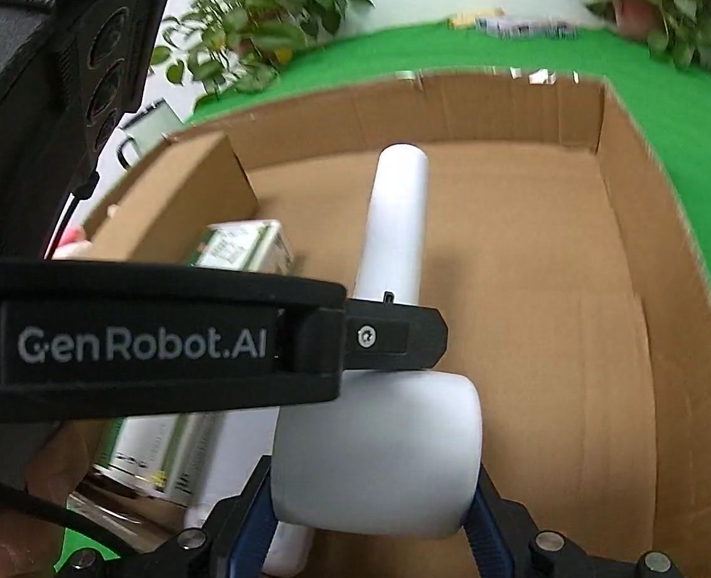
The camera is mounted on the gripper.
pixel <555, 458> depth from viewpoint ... 13.8 cm
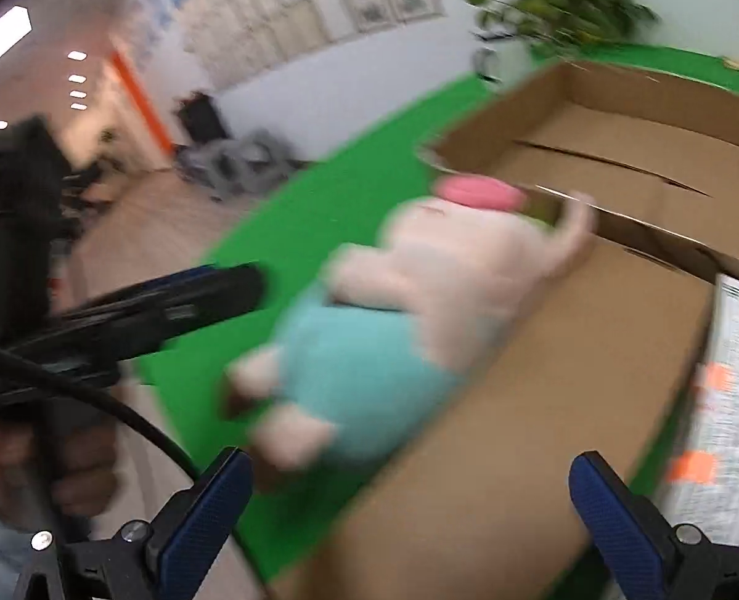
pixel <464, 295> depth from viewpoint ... 16.6 cm
